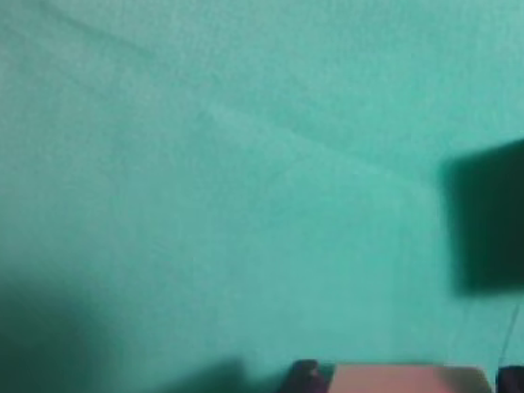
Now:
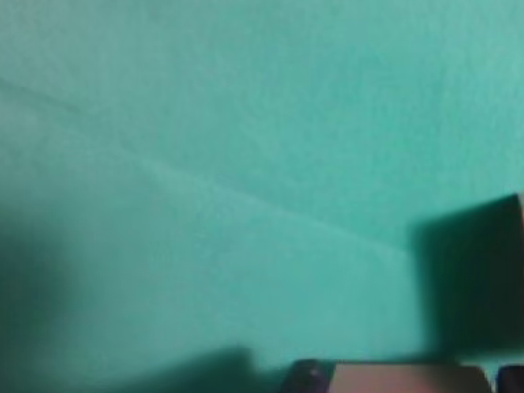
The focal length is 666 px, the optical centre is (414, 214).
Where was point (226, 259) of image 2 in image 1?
[270, 192]
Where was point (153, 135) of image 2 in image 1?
[212, 76]
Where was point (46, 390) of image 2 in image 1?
[96, 316]
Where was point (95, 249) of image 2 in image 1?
[152, 181]
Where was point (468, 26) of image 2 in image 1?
out of view
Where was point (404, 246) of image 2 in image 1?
[436, 184]
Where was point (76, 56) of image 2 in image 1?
[151, 5]
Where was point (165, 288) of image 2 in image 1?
[212, 220]
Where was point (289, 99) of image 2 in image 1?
[336, 44]
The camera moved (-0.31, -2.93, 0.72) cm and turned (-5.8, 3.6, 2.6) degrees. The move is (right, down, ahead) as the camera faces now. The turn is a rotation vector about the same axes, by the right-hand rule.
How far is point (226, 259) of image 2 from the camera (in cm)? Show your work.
Same point in image 1: (270, 192)
Lens distortion: small
With the camera's turn undone = (270, 192) rotated by (5.8, -3.6, -2.6) degrees = (222, 131)
Shift in y = 131 - 259 = -128 px
Pixels from centre = 131 - 214 = -83 px
Depth = (focal length × move down - pixels from centre × move ahead) / shift = (666 × (-2.93) - (-83) × 0.72) / (-128) = (-1951.38 - (-59.76)) / (-128) = -1891.62 / (-128) = 14.8 cm
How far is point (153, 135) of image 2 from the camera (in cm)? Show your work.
Same point in image 1: (212, 76)
Lens distortion: small
With the camera's turn undone = (212, 76) rotated by (5.8, -3.6, -2.6) degrees = (151, 11)
Shift in y = 11 - 135 = -124 px
Pixels from centre = 11 - 214 = -203 px
Depth = (focal length × move down - pixels from centre × move ahead) / shift = (666 × (-2.93) - (-203) × 0.72) / (-124) = (-1951.38 - (-146.16)) / (-124) = -1805.22 / (-124) = 14.6 cm
